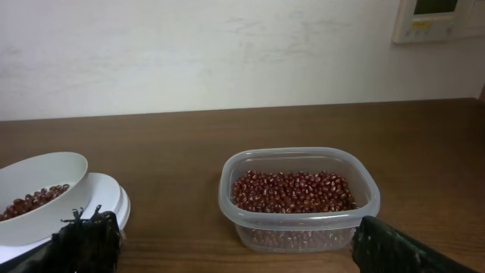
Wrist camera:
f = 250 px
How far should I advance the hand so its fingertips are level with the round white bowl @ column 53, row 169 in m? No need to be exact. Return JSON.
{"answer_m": 0.20}
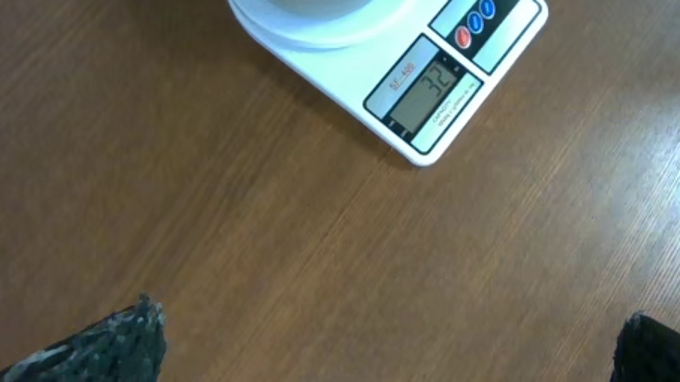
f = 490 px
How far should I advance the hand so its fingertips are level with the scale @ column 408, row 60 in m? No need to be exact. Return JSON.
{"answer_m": 0.26}
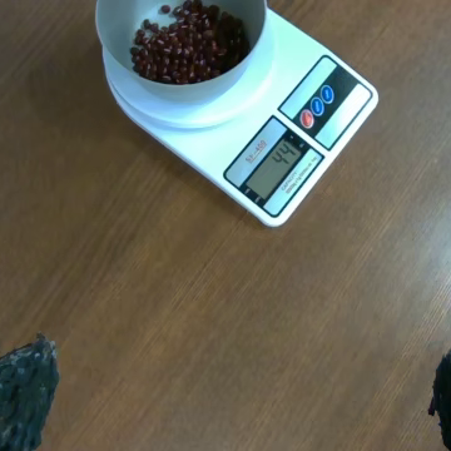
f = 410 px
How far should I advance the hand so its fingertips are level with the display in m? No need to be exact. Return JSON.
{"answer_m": 0.24}
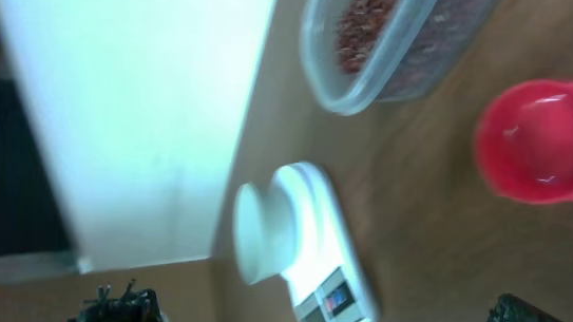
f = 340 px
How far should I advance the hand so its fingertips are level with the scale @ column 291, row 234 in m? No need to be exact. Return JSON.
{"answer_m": 0.25}
